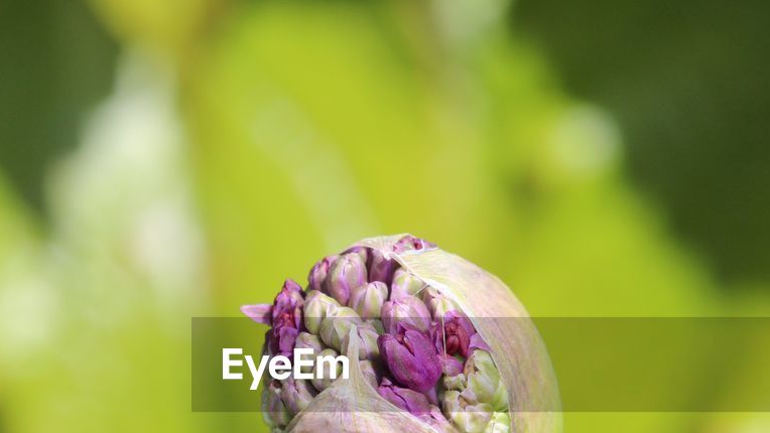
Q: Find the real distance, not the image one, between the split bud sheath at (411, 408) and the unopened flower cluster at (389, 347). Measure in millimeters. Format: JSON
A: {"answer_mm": 8}
